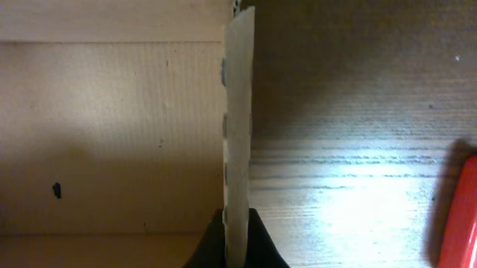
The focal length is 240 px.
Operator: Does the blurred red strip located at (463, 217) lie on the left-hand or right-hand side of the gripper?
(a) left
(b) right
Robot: (b)
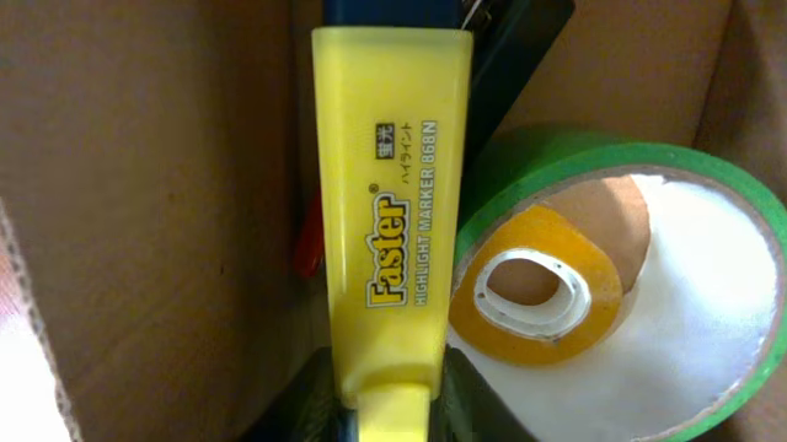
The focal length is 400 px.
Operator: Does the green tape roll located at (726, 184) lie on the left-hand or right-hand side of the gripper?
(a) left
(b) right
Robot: (b)
